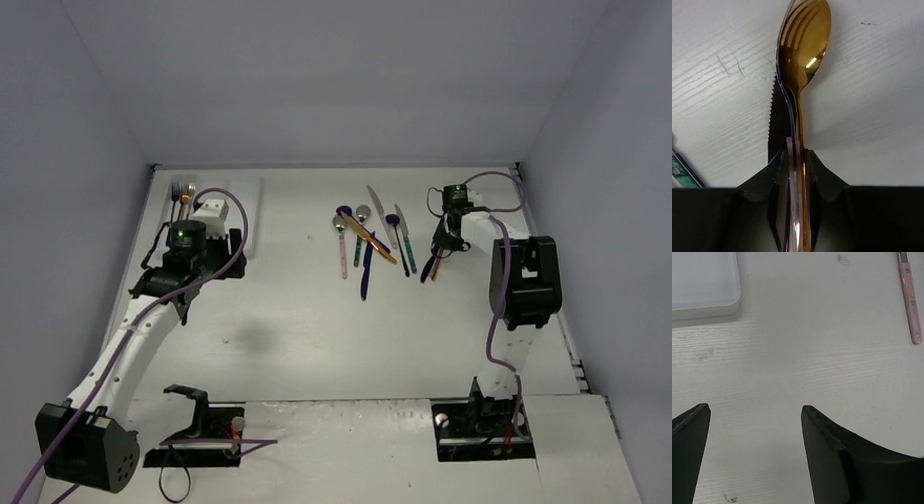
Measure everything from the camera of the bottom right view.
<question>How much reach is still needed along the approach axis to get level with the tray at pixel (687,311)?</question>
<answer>Approx. 16.1 cm.</answer>
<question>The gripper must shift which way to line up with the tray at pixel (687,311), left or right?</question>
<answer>Left.</answer>
